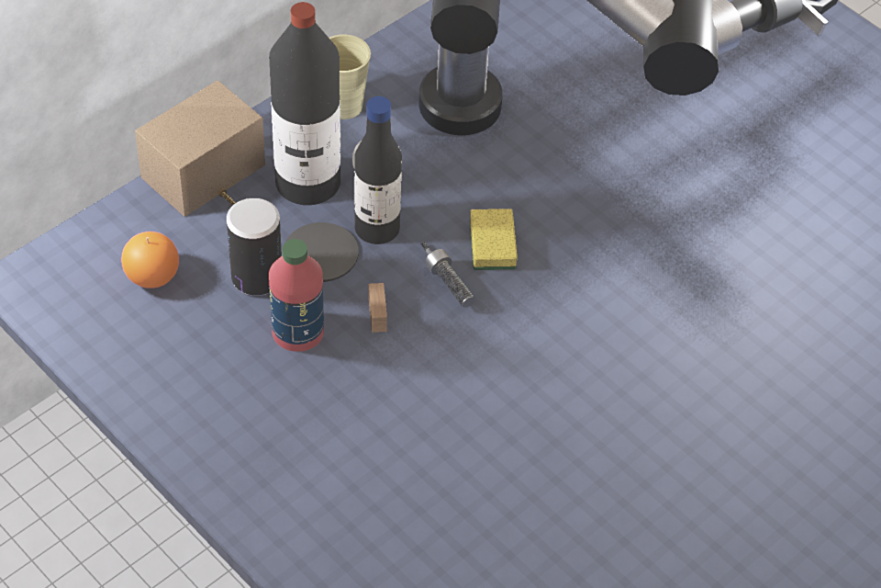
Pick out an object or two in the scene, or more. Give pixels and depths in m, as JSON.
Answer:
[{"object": "block", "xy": [377, 307], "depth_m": 2.382}, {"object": "sponge", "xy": [493, 239], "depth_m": 2.465}]

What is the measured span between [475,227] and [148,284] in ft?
1.42

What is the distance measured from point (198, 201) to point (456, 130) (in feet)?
1.22

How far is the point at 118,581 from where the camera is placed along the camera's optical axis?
313.4 centimetres

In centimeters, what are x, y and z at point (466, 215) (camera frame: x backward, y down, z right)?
(-252.2, -10.5, 3.5)

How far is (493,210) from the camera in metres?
2.50

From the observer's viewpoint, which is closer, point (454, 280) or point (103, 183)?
point (454, 280)

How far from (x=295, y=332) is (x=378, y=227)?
8.05 inches

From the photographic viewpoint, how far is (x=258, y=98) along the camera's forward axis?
3.25m

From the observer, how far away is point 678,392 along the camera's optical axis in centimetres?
235.2

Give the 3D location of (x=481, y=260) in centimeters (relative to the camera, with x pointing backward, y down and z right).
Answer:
(-244.7, -4.3, 5.3)

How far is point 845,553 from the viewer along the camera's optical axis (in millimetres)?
2216

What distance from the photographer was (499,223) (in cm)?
248.2

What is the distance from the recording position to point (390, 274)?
2.45 m

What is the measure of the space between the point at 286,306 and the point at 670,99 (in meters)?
0.69

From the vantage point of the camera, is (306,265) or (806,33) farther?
(806,33)

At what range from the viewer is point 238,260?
93.45 inches

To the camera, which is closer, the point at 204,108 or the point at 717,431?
the point at 717,431
